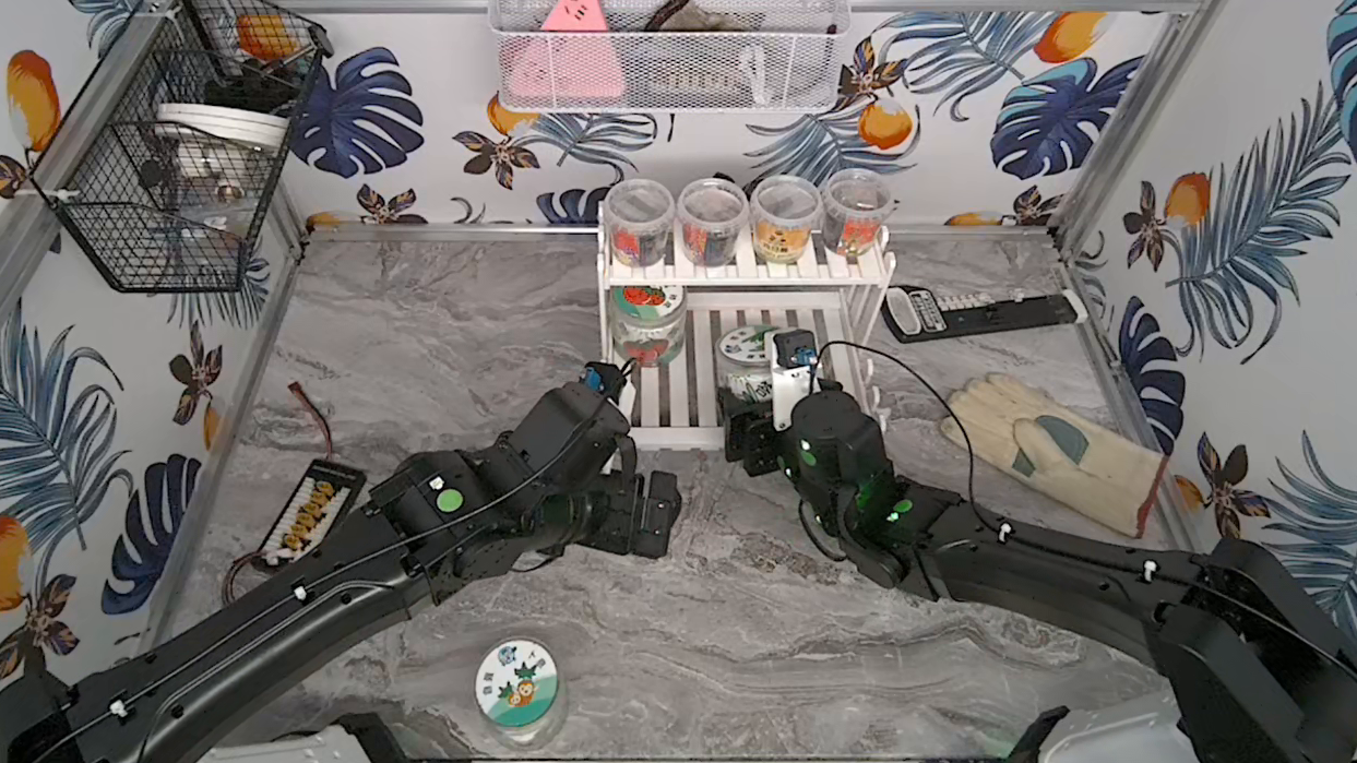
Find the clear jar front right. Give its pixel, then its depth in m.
(786, 211), 0.792 m
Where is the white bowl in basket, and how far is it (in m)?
(233, 132), 0.809 m
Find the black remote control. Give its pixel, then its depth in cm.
(908, 312), 113.7 cm
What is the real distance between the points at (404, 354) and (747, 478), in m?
0.486
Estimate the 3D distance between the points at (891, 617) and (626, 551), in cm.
39.9
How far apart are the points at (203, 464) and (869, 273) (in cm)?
84.6
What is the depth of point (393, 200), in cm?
124.4
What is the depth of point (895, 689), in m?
0.832
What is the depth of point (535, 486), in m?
0.535
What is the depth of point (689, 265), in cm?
82.5
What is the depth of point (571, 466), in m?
0.553
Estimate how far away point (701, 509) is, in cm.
95.6
